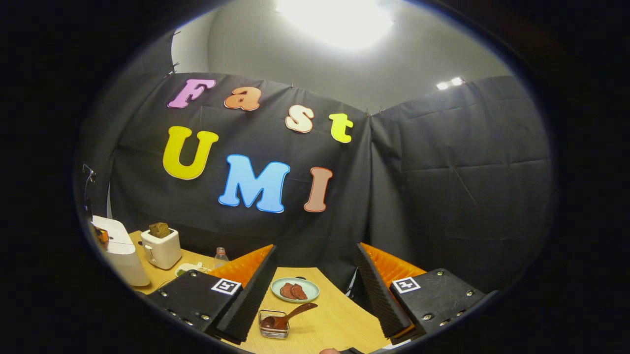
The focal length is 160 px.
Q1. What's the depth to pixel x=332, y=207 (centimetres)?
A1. 102.9 centimetres.

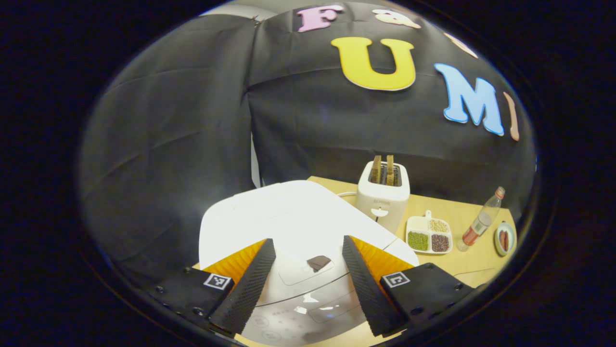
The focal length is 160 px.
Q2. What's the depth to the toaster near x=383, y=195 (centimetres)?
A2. 28.7 centimetres.

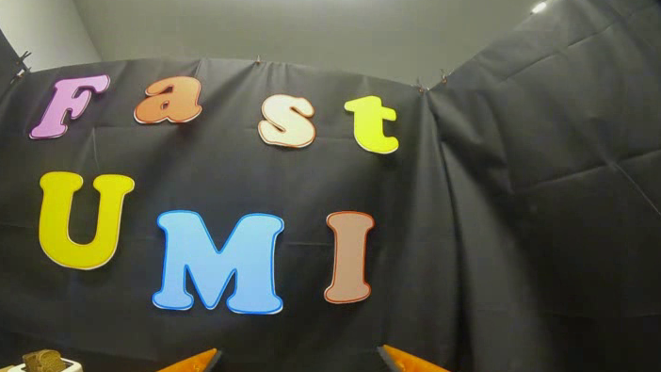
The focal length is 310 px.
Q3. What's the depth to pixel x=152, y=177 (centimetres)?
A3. 80.1 centimetres.

